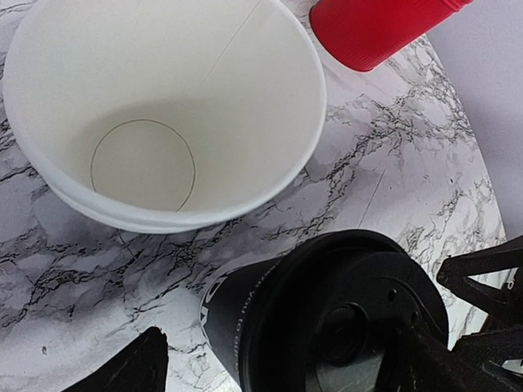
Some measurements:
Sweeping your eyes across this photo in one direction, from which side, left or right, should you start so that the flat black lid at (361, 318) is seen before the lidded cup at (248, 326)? Right
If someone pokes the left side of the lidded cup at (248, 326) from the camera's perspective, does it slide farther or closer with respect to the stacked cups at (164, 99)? Farther
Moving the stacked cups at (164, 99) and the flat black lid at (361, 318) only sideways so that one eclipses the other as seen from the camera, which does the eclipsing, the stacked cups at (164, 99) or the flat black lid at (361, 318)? The flat black lid
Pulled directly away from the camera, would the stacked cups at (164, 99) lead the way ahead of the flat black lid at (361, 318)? Yes
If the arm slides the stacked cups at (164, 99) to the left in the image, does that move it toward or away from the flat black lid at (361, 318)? Away from
